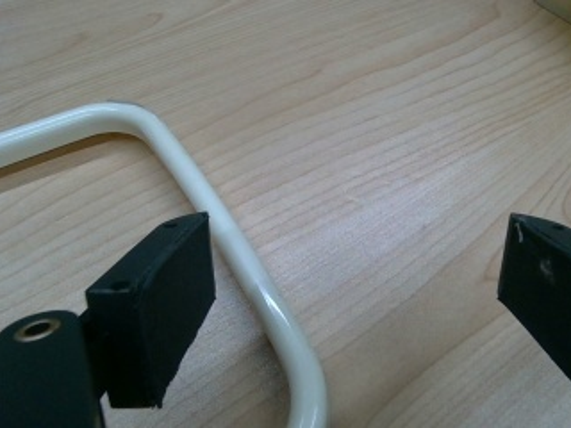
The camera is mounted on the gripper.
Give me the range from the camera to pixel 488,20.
About 8.8in
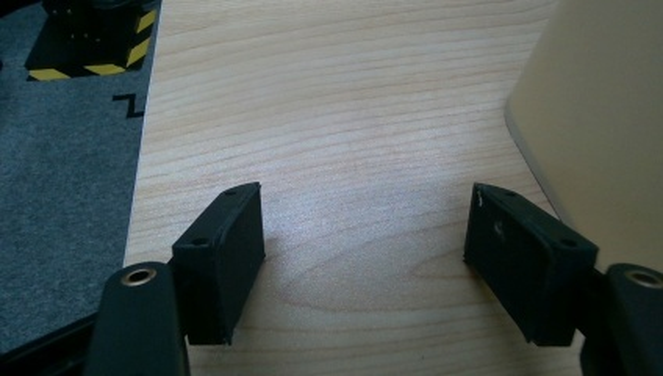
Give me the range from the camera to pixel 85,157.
About 34.3in
